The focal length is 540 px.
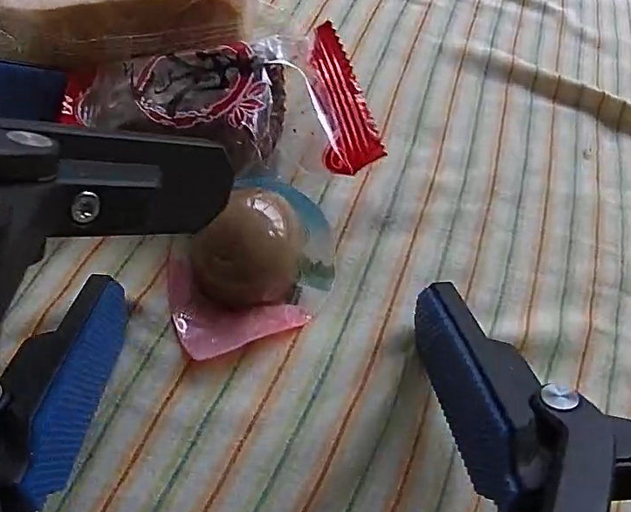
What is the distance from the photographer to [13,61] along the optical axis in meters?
0.129

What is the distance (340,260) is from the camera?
5.29 inches

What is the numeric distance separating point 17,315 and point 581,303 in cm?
14.3

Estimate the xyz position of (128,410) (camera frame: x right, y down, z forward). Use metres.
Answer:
(-0.039, 0.035, 0.109)

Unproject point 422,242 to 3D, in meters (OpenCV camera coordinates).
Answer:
(0.028, -0.003, 0.139)

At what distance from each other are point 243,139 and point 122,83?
39mm

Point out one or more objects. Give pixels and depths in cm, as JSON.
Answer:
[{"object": "small brown wrapped sweet", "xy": [249, 257], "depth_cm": 11.7}]

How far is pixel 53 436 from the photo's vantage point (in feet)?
0.238

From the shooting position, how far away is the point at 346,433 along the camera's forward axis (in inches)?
4.40

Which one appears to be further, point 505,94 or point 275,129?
point 505,94

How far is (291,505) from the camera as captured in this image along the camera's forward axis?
0.103m

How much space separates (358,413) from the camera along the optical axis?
11.4 centimetres

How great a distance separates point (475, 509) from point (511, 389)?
0.040 meters

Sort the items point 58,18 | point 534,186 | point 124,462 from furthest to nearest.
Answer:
1. point 534,186
2. point 58,18
3. point 124,462

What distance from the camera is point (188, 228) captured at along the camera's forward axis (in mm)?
102

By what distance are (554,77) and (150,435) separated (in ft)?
0.556

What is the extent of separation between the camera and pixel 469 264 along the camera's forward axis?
0.137 m

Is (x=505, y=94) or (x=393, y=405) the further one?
(x=505, y=94)
